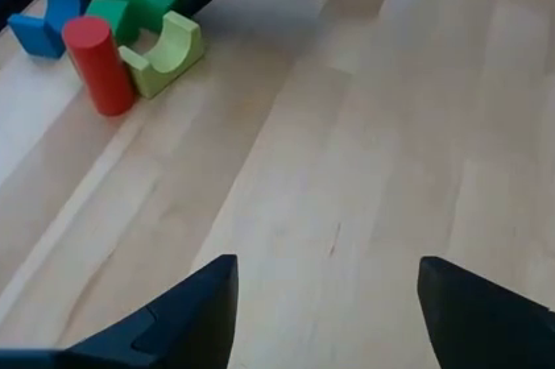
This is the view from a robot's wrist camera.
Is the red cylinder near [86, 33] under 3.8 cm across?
yep

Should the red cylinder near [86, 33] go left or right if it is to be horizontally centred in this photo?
right

